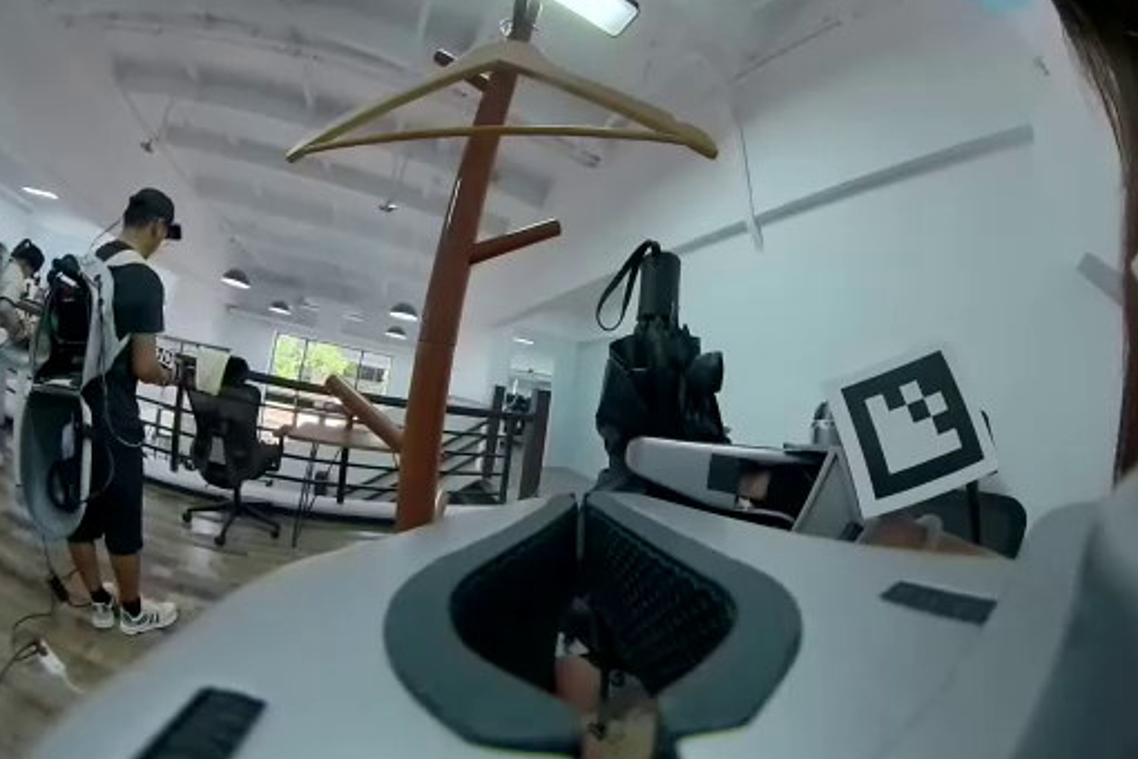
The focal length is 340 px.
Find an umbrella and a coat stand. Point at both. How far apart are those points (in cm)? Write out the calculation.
Umbrella: pixel (657, 367), depth ≈ 21.2 cm
Coat stand: pixel (451, 329), depth ≈ 27.3 cm
Difference in the image plane ≈ 15.8 cm
Depth difference = 27.3 − 21.2 = 6.1 cm
Straight-line distance = √(difference in the image plane² + depth difference²) = √(15.8² + 6.1²) = 16.9 cm
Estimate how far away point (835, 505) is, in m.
0.112
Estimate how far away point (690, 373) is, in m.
0.212
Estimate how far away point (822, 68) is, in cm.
124.4
